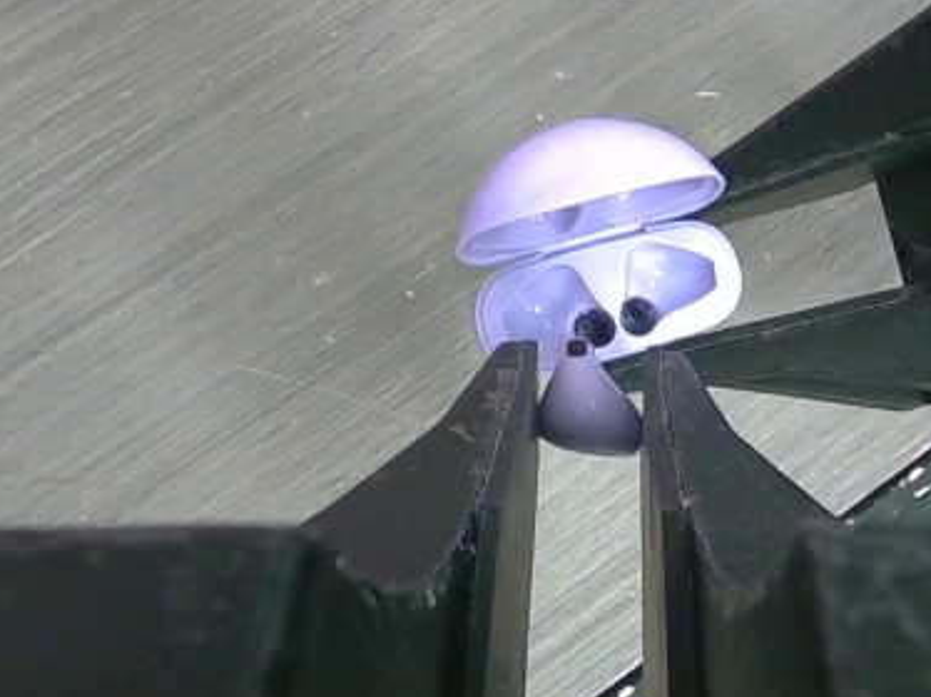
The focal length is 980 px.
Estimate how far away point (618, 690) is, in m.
0.384
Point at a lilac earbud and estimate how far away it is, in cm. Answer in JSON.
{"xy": [591, 409], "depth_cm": 14.4}
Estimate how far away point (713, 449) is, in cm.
10.1
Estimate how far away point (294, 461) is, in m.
0.365
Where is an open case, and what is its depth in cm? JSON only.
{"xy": [601, 265], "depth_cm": 17.3}
